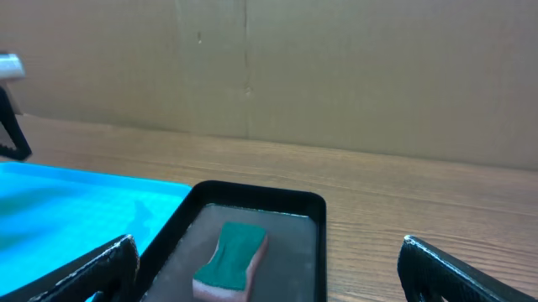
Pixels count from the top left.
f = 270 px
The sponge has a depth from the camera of 26.2 cm.
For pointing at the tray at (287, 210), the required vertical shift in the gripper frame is down.
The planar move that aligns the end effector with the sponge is 4.2 cm to the left and 15.0 cm down.
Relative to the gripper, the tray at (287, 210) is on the right.
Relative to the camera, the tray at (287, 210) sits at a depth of 39.5 cm.
